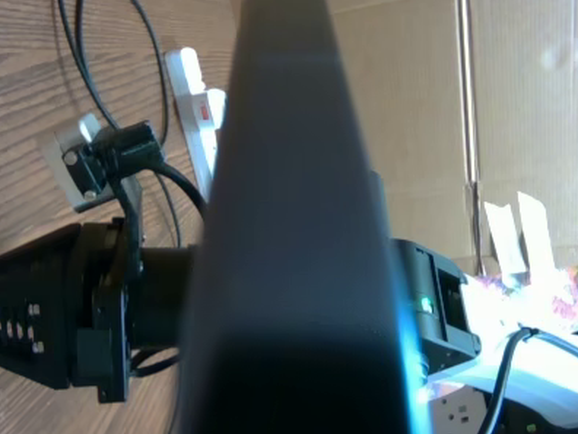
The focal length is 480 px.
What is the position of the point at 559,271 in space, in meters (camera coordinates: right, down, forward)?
(0.599, 0.120, 1.041)

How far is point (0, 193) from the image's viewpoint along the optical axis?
314 mm

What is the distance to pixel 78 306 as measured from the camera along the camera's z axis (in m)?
0.219

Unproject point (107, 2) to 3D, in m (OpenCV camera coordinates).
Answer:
(-0.185, -0.218, 0.486)

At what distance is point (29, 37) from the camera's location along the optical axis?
1.192ft

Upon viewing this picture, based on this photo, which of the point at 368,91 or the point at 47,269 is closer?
the point at 47,269

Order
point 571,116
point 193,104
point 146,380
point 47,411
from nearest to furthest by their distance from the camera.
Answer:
1. point 47,411
2. point 146,380
3. point 193,104
4. point 571,116

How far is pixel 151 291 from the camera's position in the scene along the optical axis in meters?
0.235

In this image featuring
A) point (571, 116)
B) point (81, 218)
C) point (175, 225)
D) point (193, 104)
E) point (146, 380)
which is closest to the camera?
point (81, 218)

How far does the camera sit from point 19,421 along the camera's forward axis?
0.992 feet

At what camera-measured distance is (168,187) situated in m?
0.568

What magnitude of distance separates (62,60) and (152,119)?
0.505ft

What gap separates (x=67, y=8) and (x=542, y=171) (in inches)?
35.96

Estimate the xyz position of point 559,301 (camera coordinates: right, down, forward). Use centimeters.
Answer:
(61.4, 19.3, 106.5)

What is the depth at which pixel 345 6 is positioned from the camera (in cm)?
93.7

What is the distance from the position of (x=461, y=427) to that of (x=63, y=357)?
1.149 feet

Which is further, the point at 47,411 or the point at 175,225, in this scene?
the point at 175,225

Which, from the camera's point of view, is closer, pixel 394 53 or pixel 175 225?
pixel 175 225

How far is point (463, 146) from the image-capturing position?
0.985 metres

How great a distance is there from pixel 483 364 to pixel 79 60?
1.314 ft

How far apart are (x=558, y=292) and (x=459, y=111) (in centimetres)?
47.5

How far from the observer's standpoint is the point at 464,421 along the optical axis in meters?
0.419

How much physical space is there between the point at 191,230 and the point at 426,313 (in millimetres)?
408
